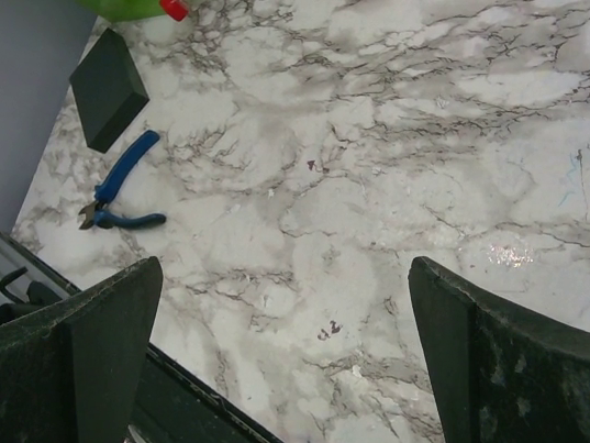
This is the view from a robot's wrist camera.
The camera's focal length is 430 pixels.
Find the distance between the spot at (423, 223) and the camera. (Unit: cm)
29.8 cm
Find the distance between the spot at (526, 51) and the camera. (Unit: cm)
28.5 cm
Find the distance between the spot at (377, 286) and the camera. (Unit: cm)
30.7 cm
Find the distance between the spot at (589, 228) and the camera. (Unit: cm)
24.2 cm
